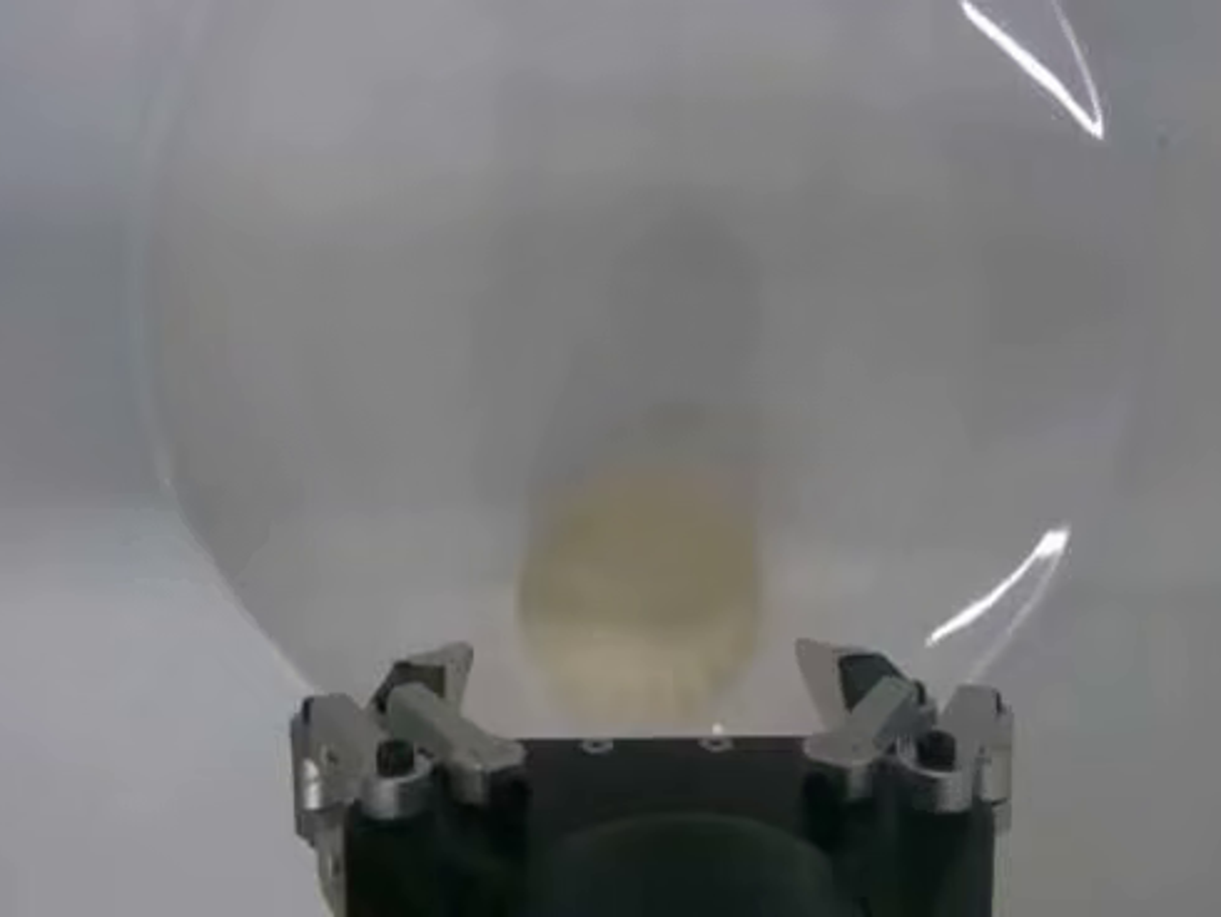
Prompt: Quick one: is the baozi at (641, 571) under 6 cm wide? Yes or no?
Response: no

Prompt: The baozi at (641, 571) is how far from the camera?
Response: ~27.7 cm

